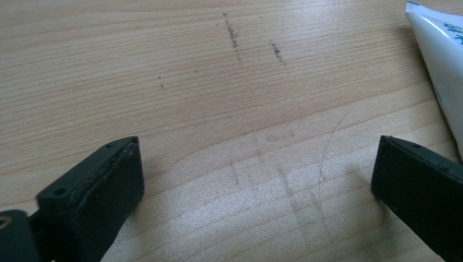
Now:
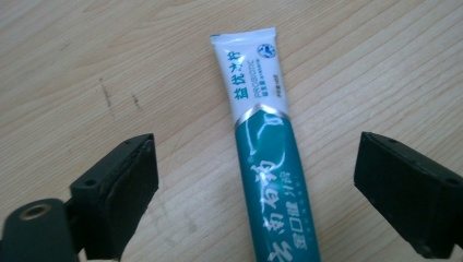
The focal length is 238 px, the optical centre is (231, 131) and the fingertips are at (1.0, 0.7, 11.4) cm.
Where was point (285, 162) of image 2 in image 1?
out of view
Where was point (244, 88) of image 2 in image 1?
out of view
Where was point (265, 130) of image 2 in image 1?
out of view
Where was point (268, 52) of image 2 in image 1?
out of view
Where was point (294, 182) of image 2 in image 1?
out of view
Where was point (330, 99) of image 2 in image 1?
out of view
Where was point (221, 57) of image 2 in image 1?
[427, 28]
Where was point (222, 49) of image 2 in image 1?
[427, 20]
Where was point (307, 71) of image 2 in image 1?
out of view
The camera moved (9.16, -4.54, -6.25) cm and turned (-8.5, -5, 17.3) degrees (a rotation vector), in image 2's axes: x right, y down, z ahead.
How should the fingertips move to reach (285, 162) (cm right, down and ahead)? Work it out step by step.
Match in image 1: out of view, so can't triangulate
Estimated depth ≈ 12.5 cm
Right of the camera = (x - centre x) × depth / focal length = (285 - 231) × 12.5 / 238 = 2.8 cm
Down from the camera = (y - centre y) × depth / focal length = (162 - 131) × 12.5 / 238 = 1.6 cm
From the fingertips = (right, down, depth) - fingertips = (2.8, 1.6, 12.5) - (1.0, 0.7, 11.4) = (1.8, 0.9, 1.1) cm
Between the fingers? maybe
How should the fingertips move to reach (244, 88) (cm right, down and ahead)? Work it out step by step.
Match in image 1: out of view, so can't triangulate
Estimated depth ≈ 14.3 cm
Right of the camera = (x - centre x) × depth / focal length = (244 - 231) × 14.3 / 238 = 0.8 cm
Down from the camera = (y - centre y) × depth / focal length = (88 - 131) × 14.3 / 238 = -2.6 cm
From the fingertips = (right, down, depth) - fingertips = (0.8, -2.6, 14.3) - (1.0, 0.7, 11.4) = (-0.2, -3.3, 2.9) cm
Between the fingers? no
